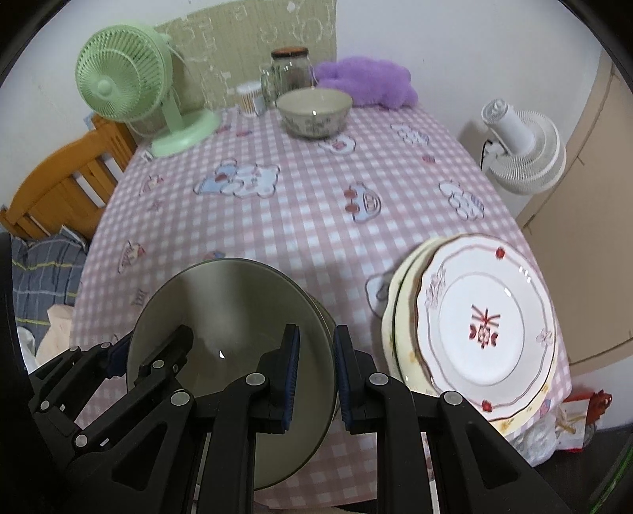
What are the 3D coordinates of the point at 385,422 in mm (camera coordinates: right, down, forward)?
(21, 43, 58)

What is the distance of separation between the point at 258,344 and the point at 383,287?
14.6 cm

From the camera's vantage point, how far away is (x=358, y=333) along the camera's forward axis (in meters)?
0.22

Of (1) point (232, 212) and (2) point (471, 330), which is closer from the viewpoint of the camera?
(2) point (471, 330)

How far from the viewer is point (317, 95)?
351 mm

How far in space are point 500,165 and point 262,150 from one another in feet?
2.08

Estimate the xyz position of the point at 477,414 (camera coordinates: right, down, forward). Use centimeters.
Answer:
(5.1, 4.5, 5.4)

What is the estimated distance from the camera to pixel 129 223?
1.002ft

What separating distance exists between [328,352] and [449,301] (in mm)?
155

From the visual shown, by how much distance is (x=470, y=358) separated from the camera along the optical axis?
17.8 centimetres

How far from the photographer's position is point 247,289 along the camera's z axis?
13.4cm

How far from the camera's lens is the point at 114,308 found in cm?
23.9

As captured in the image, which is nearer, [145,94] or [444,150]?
[145,94]

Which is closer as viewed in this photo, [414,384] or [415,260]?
[414,384]

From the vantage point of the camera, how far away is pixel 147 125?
43.9 centimetres

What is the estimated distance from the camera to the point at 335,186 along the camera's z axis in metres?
0.31

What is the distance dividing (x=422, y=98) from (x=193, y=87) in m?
0.59

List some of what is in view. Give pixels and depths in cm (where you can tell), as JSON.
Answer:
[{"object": "plain green bowl", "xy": [234, 316], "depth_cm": 14.3}, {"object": "flowered bowl", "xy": [315, 113]}, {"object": "desk", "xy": [301, 206], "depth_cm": 29.8}]
